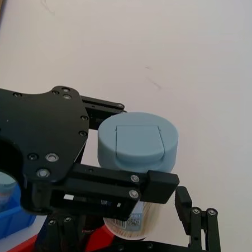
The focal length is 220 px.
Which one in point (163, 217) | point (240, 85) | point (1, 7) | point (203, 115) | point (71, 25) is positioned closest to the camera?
point (240, 85)

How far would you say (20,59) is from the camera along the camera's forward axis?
2.177ft

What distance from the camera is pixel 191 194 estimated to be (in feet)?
1.419

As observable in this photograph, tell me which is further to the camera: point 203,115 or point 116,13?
point 116,13

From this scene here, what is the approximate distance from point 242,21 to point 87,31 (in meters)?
0.341

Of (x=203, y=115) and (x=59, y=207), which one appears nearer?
(x=59, y=207)

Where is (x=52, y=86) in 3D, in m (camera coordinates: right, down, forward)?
(-0.203, -0.108, 0.604)

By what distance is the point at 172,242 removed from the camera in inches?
17.95

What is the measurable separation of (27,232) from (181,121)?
0.370 meters

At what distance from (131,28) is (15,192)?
435 millimetres

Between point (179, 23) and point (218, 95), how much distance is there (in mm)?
161

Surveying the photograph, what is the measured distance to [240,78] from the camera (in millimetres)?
382

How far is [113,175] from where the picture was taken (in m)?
0.106

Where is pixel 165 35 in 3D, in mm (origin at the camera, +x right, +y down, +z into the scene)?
(80, -183, 445)

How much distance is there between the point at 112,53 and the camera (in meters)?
0.507

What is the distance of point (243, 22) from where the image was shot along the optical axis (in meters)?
0.375

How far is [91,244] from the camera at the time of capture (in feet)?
1.404

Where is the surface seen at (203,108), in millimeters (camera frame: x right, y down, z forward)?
(146, -33, 415)

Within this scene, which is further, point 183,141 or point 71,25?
point 71,25

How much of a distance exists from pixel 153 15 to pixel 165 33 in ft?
0.161

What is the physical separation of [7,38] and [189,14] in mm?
567

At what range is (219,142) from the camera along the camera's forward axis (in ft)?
1.324

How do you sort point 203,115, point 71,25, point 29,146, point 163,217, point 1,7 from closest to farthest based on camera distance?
point 29,146, point 203,115, point 163,217, point 71,25, point 1,7
